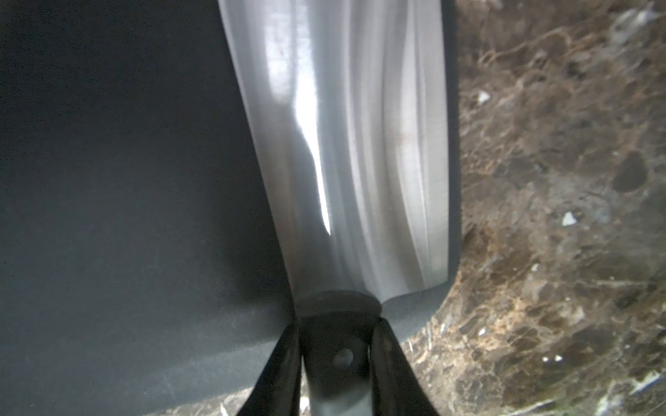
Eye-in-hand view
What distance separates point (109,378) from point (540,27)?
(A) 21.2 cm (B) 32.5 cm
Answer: A
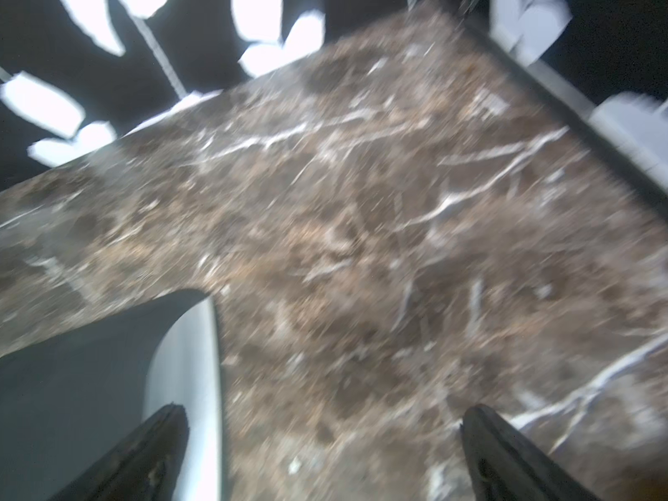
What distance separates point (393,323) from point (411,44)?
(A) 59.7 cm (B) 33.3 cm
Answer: B
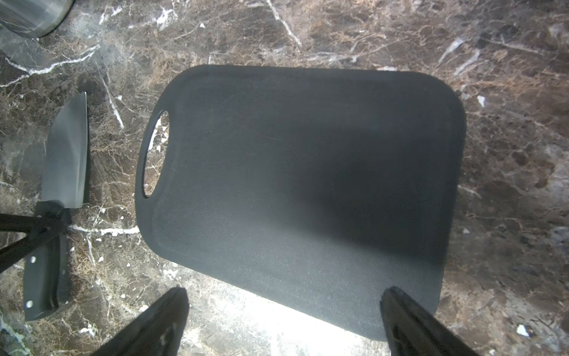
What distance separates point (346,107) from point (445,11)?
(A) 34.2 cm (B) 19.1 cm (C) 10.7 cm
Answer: C
